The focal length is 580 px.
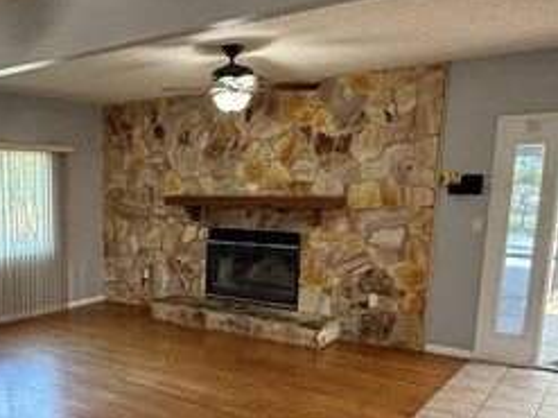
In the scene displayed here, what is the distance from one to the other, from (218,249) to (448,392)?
290cm

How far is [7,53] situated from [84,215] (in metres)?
3.93

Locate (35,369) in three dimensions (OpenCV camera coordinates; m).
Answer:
(-1.94, 1.28, 4.27)

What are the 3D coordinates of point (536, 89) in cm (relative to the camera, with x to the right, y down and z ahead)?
(179, -84, 530)

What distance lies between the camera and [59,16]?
9.70 feet

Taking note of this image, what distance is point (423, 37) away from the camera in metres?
4.54

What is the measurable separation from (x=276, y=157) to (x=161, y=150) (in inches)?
56.5

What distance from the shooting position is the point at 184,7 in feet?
8.56

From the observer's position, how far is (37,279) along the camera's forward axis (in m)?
6.10

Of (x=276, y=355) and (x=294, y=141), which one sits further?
(x=294, y=141)

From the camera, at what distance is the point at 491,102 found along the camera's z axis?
544cm

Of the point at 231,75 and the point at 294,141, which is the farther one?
the point at 294,141

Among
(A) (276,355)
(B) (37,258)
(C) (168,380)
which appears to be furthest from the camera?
(B) (37,258)

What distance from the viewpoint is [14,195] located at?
19.1ft

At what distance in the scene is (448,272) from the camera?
18.2 feet

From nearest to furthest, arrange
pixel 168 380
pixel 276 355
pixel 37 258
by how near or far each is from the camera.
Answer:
pixel 168 380, pixel 276 355, pixel 37 258

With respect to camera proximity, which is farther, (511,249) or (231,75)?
(511,249)

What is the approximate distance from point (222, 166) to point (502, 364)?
318 cm

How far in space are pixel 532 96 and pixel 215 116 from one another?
279 cm

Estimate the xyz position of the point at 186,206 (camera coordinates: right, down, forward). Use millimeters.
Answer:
(-1079, -25, 6658)

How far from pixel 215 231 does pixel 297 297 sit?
3.86 ft

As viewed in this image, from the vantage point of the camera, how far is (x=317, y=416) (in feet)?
12.7

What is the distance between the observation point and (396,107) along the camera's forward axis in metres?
5.73
